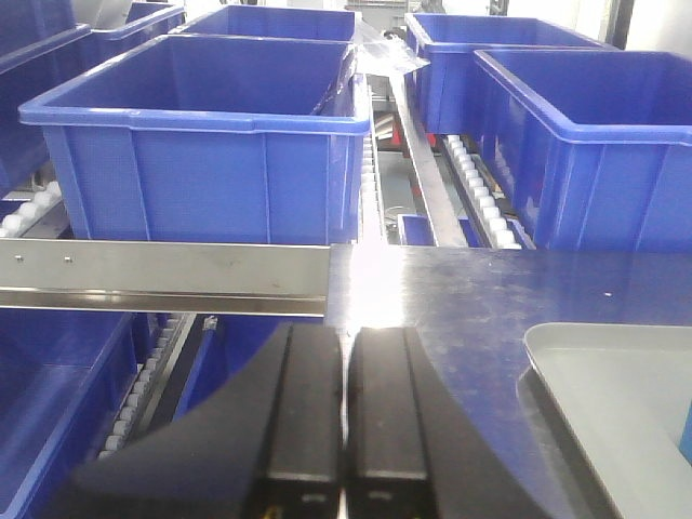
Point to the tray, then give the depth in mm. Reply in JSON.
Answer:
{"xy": [615, 399], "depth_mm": 342}

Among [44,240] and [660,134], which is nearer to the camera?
[660,134]

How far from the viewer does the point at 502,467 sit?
0.08 m

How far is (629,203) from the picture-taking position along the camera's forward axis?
0.57 metres

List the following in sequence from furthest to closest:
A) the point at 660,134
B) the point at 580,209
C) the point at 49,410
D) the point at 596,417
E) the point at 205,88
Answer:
the point at 49,410 → the point at 205,88 → the point at 580,209 → the point at 660,134 → the point at 596,417

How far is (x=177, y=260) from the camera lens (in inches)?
23.71

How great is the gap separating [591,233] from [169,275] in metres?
0.47

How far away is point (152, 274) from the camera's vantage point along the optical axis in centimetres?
61.2

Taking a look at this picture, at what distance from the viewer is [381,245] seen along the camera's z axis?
1.895 ft

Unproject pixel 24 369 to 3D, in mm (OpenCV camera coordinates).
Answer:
(-690, 296, 1199)

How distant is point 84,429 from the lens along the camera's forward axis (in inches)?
35.93

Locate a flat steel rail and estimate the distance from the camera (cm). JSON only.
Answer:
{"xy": [162, 274], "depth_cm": 61.2}

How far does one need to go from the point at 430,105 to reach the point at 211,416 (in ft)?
3.28

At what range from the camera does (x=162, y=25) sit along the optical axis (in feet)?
3.92

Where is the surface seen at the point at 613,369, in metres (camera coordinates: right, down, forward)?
(0.192, 0.092, 0.372)

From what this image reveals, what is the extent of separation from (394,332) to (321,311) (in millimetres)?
536

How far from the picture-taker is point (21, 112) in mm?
526

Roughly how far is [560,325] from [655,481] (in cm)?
13.0

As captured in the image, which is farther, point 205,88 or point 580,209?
point 205,88
